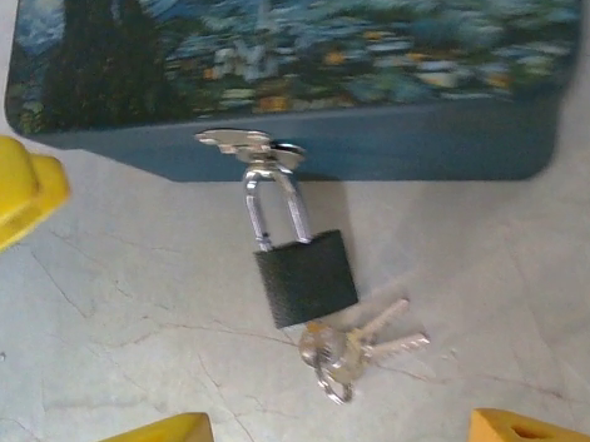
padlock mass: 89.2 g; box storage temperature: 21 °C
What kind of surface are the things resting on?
They are on a pale grey surface with thin, crack-like brownish lines.
Tell me the distance from the viewpoint to the blue tin seen at (x=311, y=26).
~0.123 meters
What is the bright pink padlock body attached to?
The padlock body is black, not bright pink, and its shackle hangs from the metal latch on the box.
What's the depth to the spot at (x=293, y=233)?
~0.201 meters
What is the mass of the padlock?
89.2 g
distance camera the padlock seen at (x=305, y=277)
~0.171 meters
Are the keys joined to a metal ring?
Yes, they are.
